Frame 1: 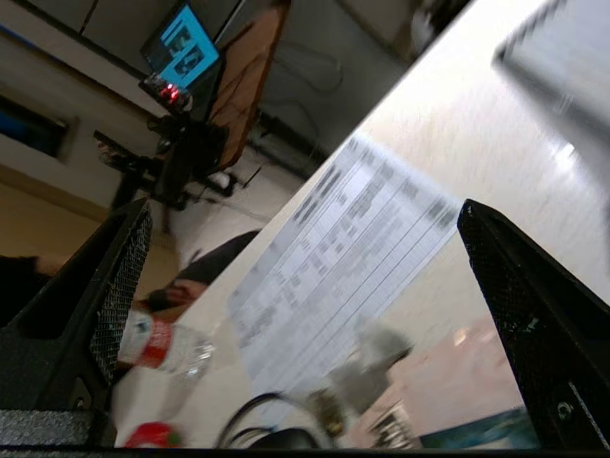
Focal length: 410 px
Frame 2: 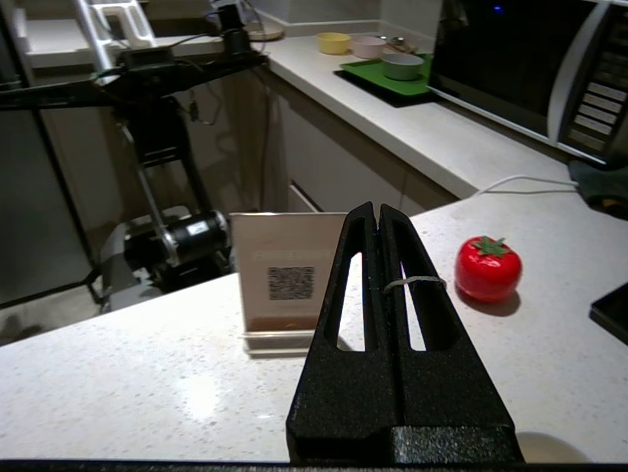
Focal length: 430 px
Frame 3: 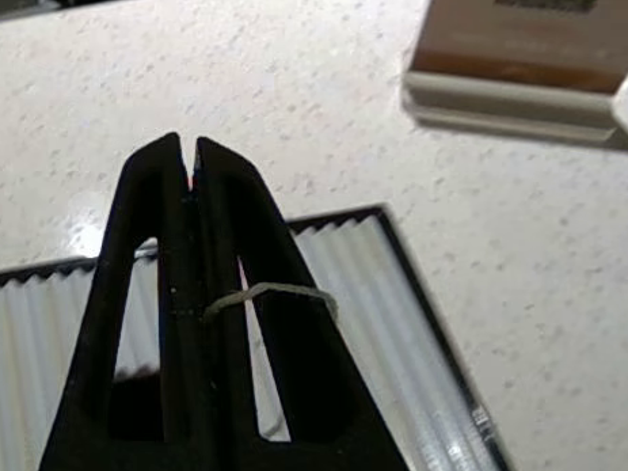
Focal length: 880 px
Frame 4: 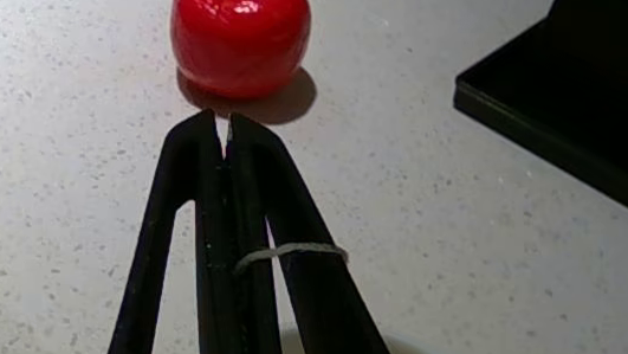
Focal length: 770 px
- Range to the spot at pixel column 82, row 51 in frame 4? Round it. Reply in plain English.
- Around 17 inches.
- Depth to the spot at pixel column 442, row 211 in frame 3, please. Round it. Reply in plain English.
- Roughly 17 inches from the viewpoint.
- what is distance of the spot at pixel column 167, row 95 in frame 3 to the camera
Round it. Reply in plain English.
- Its depth is about 17 inches.
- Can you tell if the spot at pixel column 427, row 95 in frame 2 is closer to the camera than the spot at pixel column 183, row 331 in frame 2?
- no
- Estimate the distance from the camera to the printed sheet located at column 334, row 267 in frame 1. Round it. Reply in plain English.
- Roughly 18 inches from the viewpoint.
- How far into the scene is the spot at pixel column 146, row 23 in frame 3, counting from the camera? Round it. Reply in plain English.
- Estimated at 18 inches.
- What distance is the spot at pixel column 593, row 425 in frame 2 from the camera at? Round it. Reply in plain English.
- It's about 15 inches away.
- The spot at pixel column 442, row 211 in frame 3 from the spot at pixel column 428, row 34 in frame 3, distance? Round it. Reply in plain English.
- About 3 inches.
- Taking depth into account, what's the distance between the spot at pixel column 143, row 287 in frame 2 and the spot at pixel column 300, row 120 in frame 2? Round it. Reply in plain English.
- Looks like 28 inches.
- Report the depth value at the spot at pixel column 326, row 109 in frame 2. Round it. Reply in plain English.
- Close to 44 inches.
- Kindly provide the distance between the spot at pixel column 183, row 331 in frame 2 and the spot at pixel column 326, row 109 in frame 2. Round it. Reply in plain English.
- approx 32 inches
